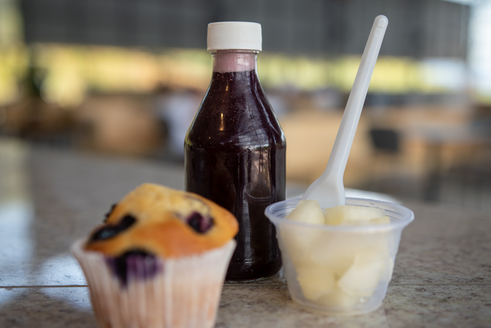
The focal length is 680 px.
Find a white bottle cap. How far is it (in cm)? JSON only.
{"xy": [234, 36], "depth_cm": 40.1}
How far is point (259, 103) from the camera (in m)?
0.421
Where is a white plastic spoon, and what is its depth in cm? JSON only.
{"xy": [348, 125], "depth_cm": 40.4}
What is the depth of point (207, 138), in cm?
40.8
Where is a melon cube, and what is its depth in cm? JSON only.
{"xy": [352, 215], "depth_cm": 36.6}
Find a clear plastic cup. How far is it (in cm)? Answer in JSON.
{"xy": [338, 258], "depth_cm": 35.4}
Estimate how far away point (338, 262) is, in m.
0.355
